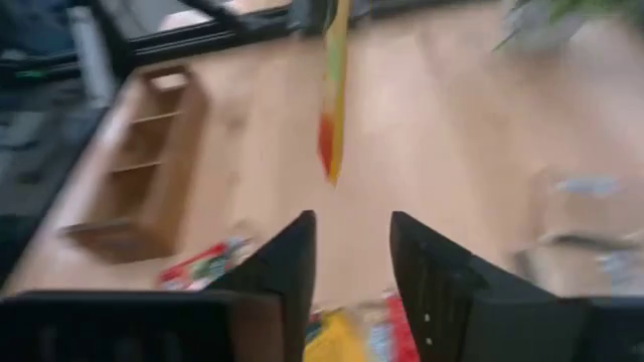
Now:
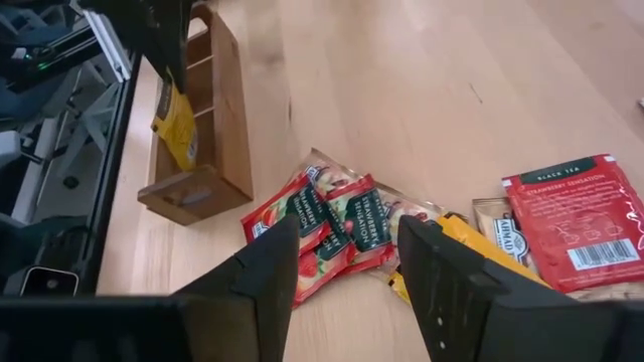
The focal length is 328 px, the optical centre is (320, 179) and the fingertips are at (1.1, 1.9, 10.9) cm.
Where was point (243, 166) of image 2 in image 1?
[175, 221]
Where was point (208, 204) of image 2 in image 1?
[133, 251]
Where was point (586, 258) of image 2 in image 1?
out of view
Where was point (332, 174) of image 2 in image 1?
[251, 247]
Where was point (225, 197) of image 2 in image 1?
[150, 248]
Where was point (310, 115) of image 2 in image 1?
[251, 186]
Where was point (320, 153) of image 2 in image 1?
[248, 225]
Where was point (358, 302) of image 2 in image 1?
out of view
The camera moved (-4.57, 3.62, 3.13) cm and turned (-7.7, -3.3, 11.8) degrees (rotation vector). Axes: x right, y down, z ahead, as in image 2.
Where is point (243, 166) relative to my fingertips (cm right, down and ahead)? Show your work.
Match in image 1: (175, 221)
Lens distortion: small
Corrected for the turn = (175, 221) rotated by (7.7, 3.3, -11.8) degrees = (205, 202)
Shift in x = 205 - 243 = -38 px
Pixels from centre = 205 - 320 = -115 px
Depth = (focal length * move right - pixels from centre * move ahead) / shift = (328 * (-4.57) - (-115) * 3.13) / (-38) = (-1498.96 - (-359.95)) / (-38) = -1139.01 / (-38) = 30.0 cm
Right of the camera = (x - centre x) * depth / focal length = (243 - 320) * 30.0 / 328 = -7.0 cm
Down from the camera = (y - centre y) * depth / focal length = (166 - 179) * 30.0 / 328 = -1.2 cm
From the fingertips = (right, down, depth) - fingertips = (-7.0, -1.2, 30.0) - (1.1, 1.9, 10.9) = (-8.1, -3.1, 19.1) cm
Between the fingers? no
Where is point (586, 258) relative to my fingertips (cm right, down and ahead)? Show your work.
Match in image 1: out of view, so can't triangulate
Estimated depth ≈ 18.7 cm
Right of the camera ≈ 15.3 cm
Down from the camera ≈ 4.6 cm
From the fingertips = (right, down, depth) - fingertips = (15.3, 4.6, 18.7) - (1.1, 1.9, 10.9) = (14.2, 2.7, 7.8) cm
Between the fingers? no
